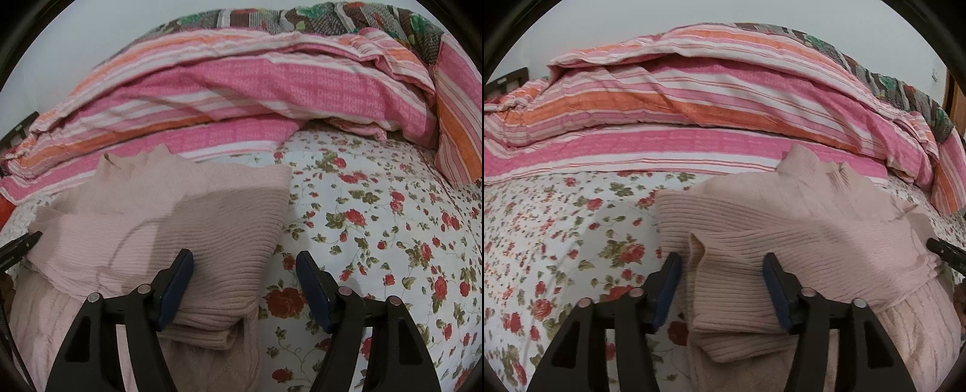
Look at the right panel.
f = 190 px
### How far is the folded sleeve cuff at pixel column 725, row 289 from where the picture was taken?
around 9.5cm

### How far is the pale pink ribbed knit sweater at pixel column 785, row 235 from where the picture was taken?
around 12.5cm

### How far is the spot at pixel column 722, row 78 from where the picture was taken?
around 22.0cm

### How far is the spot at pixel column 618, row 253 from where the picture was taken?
around 12.4cm

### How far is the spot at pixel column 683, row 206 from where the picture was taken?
around 13.3cm

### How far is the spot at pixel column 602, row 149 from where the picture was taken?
around 22.7cm

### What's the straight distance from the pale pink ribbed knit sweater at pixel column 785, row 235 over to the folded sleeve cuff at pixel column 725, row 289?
around 5.8cm

